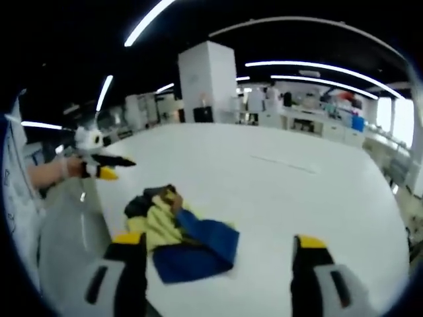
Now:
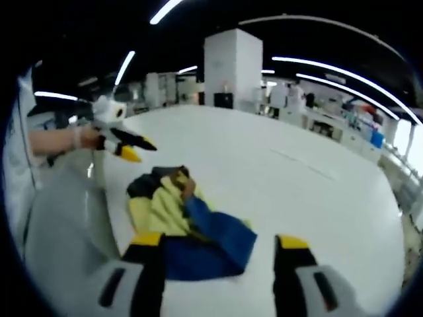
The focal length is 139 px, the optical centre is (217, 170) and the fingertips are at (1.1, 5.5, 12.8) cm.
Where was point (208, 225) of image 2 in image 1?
[197, 231]
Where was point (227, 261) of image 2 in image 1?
[217, 259]
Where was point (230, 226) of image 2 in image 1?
[216, 229]
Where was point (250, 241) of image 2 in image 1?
[234, 239]
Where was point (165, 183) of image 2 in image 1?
[156, 202]
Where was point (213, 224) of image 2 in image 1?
[201, 230]
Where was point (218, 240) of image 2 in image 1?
[207, 242]
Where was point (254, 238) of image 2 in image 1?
[237, 235]
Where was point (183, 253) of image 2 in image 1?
[179, 258]
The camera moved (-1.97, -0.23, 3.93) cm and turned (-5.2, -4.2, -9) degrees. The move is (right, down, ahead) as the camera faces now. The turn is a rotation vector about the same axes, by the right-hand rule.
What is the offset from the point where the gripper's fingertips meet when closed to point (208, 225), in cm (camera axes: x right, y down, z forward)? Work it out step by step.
Match in image 1: (197, 231)
Lens distortion: too large to triangulate
Depth by eye: about 19.8 cm
Right of the camera: about -1.3 cm
Down from the camera: about 8.2 cm
From the fingertips = (right, down, depth) - fingertips = (-1.3, 8.2, 19.8) - (1.1, 5.5, 12.8) = (-2.4, 2.7, 7.0) cm
Is that point where the fingertips would close? no
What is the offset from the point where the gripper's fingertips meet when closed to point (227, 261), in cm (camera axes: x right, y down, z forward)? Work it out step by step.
Match in image 1: (217, 259)
Lens distortion: large, but it has little effect on this depth
Without the rotation = (217, 259) rotated by (5.2, 4.2, 9) degrees = (215, 242)
Shift in y = 242 - 261 = -19 px
Pixels from centre = 242 - 170 = 72 px
Depth = (focal length * move down - pixels from centre * move ahead) / shift = (139 * (-0.23) - 72 * 3.93) / (-19) = (-31.97 - 282.96) / (-19) = -314.93 / (-19) = 16.6 cm
Right of the camera: about 1.5 cm
Down from the camera: about 12.9 cm
From the fingertips = (right, down, depth) - fingertips = (1.5, 12.9, 16.6) - (1.1, 5.5, 12.8) = (0.4, 7.4, 3.8) cm
Is that point where the fingertips would close? no
